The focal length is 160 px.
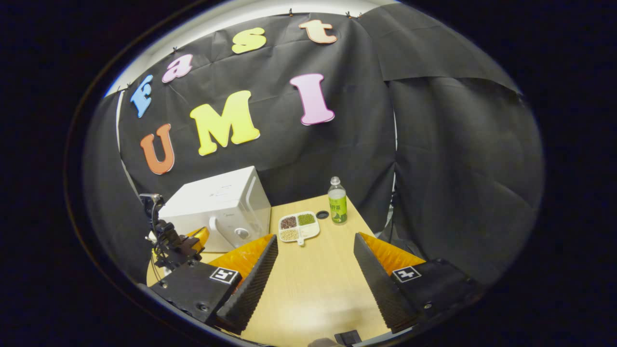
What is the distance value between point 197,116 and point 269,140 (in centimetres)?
45.5

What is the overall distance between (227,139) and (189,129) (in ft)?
0.839

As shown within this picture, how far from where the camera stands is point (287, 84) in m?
0.644

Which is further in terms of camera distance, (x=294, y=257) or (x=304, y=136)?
(x=304, y=136)

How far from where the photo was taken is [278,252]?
47.5cm

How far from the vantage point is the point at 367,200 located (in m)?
1.028

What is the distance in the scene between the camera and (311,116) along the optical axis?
73.3 centimetres

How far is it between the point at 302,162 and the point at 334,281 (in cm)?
65.9

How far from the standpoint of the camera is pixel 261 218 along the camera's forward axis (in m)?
0.540

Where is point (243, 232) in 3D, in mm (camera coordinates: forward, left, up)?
(416, 211, -193)

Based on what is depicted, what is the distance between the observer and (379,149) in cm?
87.2

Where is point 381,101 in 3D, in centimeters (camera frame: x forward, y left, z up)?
(73.3, -41.4, 50.6)

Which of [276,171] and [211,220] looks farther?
[276,171]

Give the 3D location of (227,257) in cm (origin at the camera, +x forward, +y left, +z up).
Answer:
(8.7, 6.2, -6.8)

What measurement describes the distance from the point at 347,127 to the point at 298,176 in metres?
0.417

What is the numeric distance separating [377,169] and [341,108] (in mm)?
492

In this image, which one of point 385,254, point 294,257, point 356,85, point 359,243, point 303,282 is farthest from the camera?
point 356,85

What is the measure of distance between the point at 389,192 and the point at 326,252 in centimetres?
81.7

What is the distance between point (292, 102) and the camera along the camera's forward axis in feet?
2.259

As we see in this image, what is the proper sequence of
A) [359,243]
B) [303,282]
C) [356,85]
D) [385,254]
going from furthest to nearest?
[356,85], [303,282], [359,243], [385,254]

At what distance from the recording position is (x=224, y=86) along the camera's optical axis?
577 mm

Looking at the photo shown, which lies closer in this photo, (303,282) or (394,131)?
(303,282)

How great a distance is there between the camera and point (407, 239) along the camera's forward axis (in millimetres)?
958
